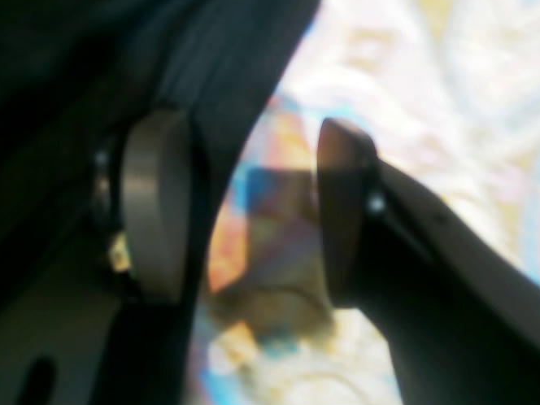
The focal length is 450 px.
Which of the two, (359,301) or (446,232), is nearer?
(446,232)

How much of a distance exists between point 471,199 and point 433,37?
4.8cm

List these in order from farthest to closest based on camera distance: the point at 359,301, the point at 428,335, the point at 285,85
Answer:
the point at 285,85 → the point at 359,301 → the point at 428,335

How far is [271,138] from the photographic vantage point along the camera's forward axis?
124mm

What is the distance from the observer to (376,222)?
0.08 meters

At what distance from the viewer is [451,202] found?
5.29 inches

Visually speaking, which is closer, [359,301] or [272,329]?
[359,301]

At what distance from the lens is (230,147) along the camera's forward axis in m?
0.12

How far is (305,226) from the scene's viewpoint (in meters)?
0.13

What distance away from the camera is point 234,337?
0.430 ft

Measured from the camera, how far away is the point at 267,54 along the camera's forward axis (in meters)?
0.11

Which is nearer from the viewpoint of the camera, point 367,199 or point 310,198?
point 367,199

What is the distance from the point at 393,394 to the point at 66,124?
0.12 meters

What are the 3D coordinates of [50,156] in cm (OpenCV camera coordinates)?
(-5.5, -1.2, 10.8)

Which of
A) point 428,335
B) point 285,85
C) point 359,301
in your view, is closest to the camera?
point 428,335

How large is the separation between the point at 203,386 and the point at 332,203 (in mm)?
69

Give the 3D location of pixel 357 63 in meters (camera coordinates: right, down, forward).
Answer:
(0.025, -0.040, 0.126)

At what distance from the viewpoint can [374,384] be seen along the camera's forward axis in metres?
0.14

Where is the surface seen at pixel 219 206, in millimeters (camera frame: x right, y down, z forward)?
(-14, 1, 125)

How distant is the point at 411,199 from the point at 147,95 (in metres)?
0.07

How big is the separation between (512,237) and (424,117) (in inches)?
1.78

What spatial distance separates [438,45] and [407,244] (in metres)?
0.08

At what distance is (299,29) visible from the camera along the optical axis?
119 millimetres
